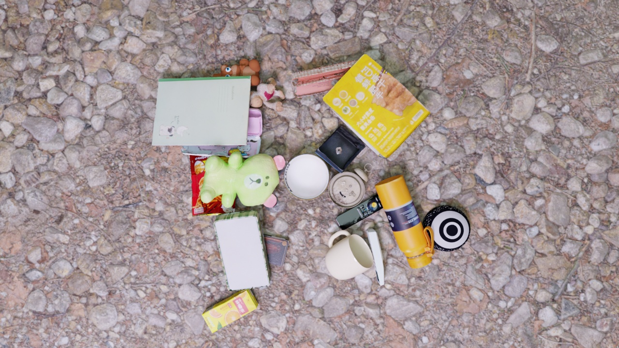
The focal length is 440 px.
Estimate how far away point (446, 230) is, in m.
1.098
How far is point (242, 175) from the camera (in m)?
1.049
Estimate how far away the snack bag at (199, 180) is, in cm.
117.2
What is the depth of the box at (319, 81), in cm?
115.7
